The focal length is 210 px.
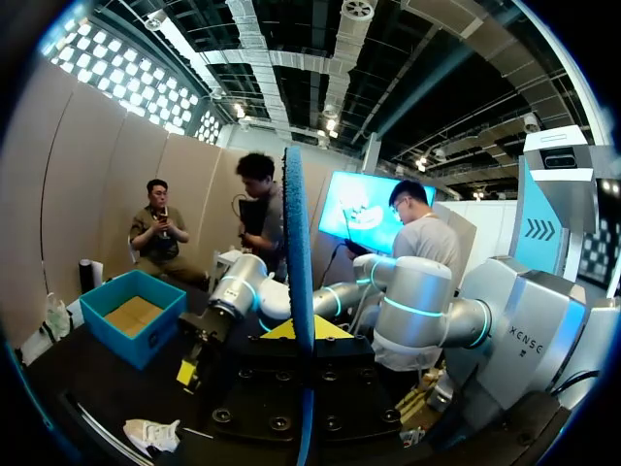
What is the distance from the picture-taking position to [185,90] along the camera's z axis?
3898 millimetres

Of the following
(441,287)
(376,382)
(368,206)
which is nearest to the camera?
(376,382)

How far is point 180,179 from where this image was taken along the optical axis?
2.116 meters

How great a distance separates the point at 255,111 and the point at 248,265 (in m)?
7.258

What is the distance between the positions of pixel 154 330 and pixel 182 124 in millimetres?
6363

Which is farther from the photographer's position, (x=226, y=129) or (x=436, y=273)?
(x=226, y=129)

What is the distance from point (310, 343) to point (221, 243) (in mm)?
2636

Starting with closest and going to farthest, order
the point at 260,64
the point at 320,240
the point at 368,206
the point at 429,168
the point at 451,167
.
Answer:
the point at 368,206
the point at 320,240
the point at 260,64
the point at 451,167
the point at 429,168

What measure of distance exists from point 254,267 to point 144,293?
2.182ft

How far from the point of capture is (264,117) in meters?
6.327

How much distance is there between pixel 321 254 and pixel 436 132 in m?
4.800

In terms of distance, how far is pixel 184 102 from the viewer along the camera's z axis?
163.46 inches

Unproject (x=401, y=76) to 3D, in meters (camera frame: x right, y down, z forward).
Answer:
(1.819, -3.181, 2.804)

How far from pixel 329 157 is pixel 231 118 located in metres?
4.087

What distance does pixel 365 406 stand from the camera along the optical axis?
0.168ft

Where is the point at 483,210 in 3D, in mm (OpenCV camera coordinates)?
(2641, -412, 2247)

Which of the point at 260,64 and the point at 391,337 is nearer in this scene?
the point at 391,337

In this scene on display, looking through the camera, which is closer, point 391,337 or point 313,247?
point 391,337

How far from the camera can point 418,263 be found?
1.062 feet

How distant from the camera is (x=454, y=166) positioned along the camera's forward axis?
18.188 ft

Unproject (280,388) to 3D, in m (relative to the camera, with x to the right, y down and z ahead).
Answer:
(-0.011, 0.058, 0.062)

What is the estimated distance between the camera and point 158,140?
170.6 centimetres

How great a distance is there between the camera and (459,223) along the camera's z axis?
2109 mm
